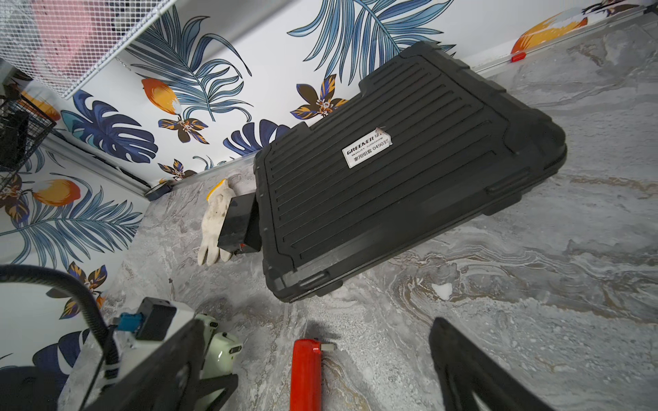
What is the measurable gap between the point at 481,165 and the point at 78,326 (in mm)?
954

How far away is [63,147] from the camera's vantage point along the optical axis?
0.643 metres

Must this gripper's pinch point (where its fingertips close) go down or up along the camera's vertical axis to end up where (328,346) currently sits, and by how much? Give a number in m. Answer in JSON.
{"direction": "down", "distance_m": 0.122}

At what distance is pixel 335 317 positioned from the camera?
317 mm

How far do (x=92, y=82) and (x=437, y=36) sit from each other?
69.9 centimetres

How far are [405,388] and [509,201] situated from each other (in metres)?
0.225

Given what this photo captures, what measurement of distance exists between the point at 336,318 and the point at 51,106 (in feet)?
2.621

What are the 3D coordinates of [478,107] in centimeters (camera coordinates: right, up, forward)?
(18.9, 10.3, 27.1)

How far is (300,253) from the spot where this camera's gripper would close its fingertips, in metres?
0.204

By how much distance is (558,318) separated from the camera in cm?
22.0

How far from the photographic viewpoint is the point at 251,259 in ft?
1.442

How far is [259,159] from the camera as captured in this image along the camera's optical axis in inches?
17.33

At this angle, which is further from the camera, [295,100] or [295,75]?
[295,100]

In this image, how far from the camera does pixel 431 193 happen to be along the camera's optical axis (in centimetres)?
25.3

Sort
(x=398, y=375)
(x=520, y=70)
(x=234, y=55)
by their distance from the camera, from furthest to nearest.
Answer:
(x=234, y=55) → (x=520, y=70) → (x=398, y=375)

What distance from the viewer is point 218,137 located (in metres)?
0.612

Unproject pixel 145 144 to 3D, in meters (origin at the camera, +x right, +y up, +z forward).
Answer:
(-0.489, 0.151, 0.649)

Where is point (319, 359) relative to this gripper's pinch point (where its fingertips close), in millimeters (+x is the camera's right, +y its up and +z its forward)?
(0, -133, 190)

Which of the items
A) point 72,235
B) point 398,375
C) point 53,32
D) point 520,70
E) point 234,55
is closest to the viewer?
point 398,375

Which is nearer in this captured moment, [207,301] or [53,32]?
[53,32]

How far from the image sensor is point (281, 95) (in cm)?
49.6

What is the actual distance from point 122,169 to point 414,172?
2.940 ft

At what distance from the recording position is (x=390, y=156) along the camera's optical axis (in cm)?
30.1

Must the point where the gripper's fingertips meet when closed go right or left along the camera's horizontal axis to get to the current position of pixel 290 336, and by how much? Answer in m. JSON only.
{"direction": "left", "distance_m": 0.041}

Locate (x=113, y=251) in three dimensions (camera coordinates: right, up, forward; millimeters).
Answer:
(-627, -145, 704)

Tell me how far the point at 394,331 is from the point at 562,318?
6.20 inches

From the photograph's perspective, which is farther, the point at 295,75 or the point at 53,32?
the point at 295,75
